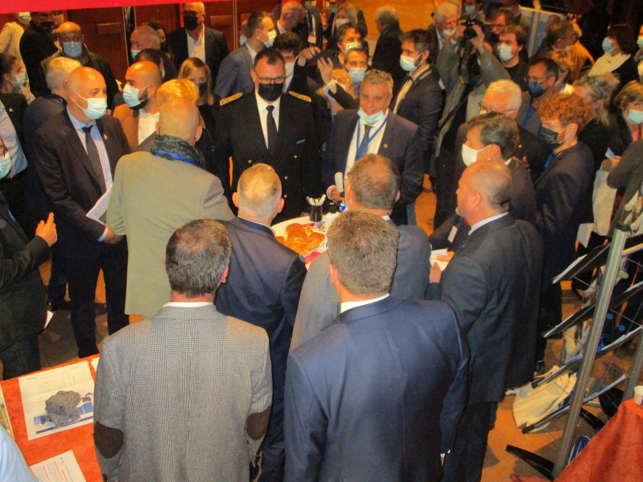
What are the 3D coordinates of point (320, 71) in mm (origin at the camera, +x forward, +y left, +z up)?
(5391, 7, 1727)

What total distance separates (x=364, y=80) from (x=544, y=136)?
1342mm

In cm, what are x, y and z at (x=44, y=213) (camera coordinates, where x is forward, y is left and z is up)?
(411, 215, 21)

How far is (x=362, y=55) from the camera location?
206 inches

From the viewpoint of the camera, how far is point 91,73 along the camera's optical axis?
10.8ft

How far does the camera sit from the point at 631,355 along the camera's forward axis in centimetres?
406

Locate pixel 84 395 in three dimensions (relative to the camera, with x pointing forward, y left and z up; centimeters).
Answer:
(240, 108, -70)

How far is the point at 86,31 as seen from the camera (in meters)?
8.55

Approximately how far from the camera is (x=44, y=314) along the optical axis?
282 centimetres

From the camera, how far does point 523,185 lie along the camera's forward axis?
3.19m

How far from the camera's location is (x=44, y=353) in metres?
3.91

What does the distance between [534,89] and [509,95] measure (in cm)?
101

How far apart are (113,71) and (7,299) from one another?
7.69 metres

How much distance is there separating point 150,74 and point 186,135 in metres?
1.25

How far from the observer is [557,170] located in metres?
3.49

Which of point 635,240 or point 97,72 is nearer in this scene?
point 635,240

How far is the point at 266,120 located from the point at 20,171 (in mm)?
1967

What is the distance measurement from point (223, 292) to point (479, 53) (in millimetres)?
3800

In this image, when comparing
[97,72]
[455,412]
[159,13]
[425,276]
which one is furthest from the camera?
[159,13]

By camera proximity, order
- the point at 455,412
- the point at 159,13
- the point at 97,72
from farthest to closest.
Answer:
the point at 159,13 > the point at 97,72 > the point at 455,412

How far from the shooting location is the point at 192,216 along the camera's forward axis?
2.69 metres

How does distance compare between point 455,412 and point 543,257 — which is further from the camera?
point 543,257

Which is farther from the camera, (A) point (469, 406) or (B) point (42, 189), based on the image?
(B) point (42, 189)
